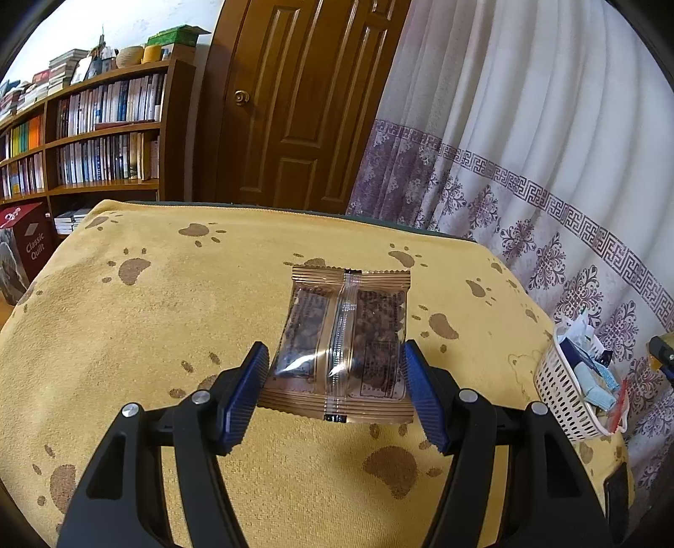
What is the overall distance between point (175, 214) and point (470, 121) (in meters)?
0.76

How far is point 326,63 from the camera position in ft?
2.86

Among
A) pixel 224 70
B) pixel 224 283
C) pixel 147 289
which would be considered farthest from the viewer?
pixel 224 70

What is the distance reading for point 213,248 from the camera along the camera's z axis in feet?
0.98

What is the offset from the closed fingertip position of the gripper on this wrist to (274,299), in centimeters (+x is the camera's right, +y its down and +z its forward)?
(-6.2, -1.2, 13.2)

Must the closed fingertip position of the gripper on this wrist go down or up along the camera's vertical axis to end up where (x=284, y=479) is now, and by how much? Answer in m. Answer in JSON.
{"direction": "down", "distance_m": 0.099}

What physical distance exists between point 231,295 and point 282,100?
3.563 feet

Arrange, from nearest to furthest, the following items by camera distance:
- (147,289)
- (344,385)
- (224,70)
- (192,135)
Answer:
1. (344,385)
2. (147,289)
3. (224,70)
4. (192,135)

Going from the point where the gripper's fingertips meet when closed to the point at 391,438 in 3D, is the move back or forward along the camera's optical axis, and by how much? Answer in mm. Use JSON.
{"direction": "forward", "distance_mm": 42}

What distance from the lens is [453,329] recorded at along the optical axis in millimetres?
292

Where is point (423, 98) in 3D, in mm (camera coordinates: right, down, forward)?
(314, -632, 714)

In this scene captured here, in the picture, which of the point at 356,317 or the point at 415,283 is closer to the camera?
the point at 356,317

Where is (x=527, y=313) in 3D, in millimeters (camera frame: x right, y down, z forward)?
(345, 63, 366)

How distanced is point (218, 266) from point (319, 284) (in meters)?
0.19

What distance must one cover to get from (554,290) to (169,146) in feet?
4.40

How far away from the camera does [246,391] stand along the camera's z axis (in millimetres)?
84

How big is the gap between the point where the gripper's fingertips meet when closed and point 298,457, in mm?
95

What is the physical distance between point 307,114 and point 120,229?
1.04 meters

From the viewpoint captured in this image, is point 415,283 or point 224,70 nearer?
point 415,283

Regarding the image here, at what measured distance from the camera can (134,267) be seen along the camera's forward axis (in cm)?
22.4

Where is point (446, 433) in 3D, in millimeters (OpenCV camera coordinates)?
(33, 46, 61)

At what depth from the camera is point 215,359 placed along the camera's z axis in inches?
7.50

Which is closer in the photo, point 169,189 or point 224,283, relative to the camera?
point 224,283

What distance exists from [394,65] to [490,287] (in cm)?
90.8

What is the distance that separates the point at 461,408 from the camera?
6.6cm

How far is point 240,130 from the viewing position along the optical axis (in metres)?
1.00

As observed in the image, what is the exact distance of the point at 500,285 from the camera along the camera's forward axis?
1.364 feet
